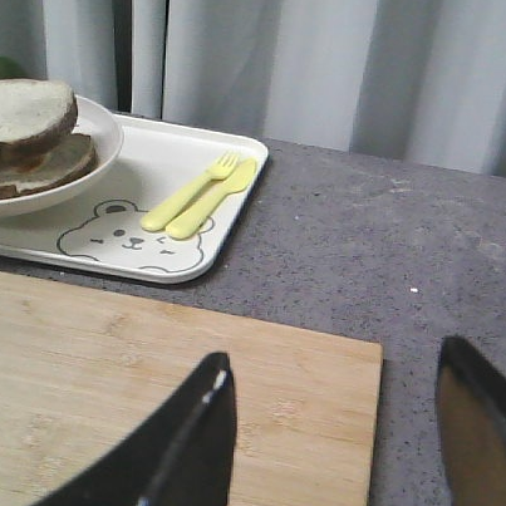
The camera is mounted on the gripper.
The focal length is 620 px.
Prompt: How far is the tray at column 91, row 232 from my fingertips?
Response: 43.6 centimeters

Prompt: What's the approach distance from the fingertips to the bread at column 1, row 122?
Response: 36.6 centimeters

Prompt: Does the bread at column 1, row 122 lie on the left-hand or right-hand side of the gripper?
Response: left

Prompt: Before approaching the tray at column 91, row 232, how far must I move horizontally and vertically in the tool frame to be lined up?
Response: 19.9 centimeters left, 11.5 centimeters down

